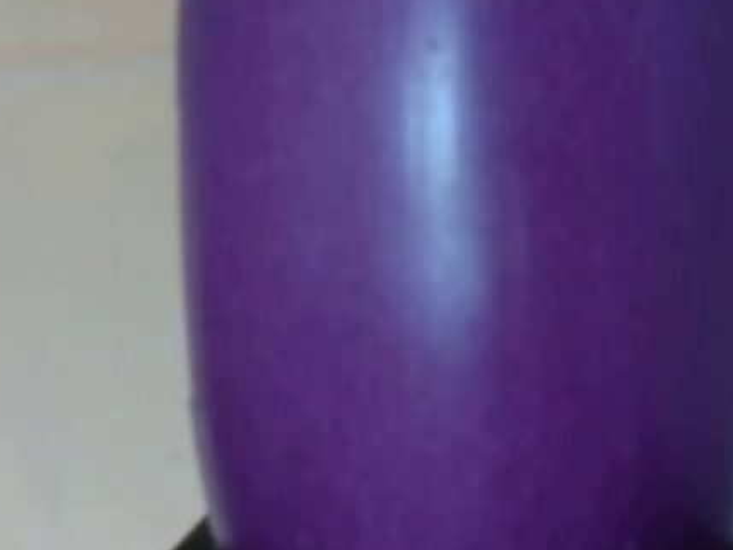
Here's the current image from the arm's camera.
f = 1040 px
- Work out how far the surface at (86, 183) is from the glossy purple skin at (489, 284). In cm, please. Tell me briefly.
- 25.5 centimetres or so.
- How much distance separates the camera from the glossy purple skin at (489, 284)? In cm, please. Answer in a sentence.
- I'd say 7.1 centimetres.
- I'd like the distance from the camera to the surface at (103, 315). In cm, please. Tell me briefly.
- About 31.1 centimetres.
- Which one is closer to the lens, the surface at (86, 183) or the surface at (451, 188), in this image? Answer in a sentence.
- The surface at (451, 188) is nearer.
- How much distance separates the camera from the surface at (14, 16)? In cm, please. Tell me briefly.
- Roughly 30.3 centimetres from the viewpoint.
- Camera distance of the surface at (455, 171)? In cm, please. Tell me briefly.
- Around 7.0 centimetres.
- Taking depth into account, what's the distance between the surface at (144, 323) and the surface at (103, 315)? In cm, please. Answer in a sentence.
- That's roughly 1.2 centimetres.
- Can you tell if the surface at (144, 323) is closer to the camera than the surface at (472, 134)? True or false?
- false
